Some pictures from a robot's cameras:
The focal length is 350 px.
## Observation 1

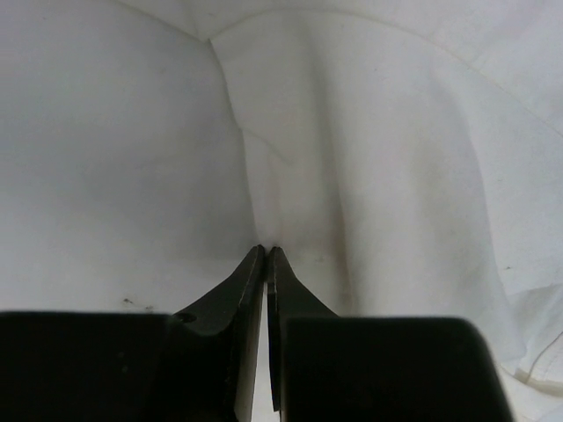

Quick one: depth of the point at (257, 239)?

approx. 14.8 centimetres

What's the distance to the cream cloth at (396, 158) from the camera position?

approx. 12.5 centimetres

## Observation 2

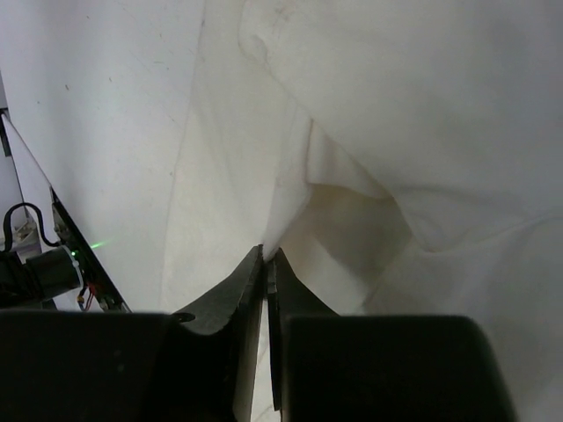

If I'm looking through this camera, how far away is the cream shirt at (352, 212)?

approx. 14.1 centimetres

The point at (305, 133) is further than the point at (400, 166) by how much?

approx. 2.7 centimetres

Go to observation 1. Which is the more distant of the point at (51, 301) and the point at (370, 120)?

the point at (51, 301)

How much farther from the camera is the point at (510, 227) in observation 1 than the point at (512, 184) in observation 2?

5.4 centimetres

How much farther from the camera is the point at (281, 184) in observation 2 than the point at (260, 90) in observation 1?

4.4 centimetres

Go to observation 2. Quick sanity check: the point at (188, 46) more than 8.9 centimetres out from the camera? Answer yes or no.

yes

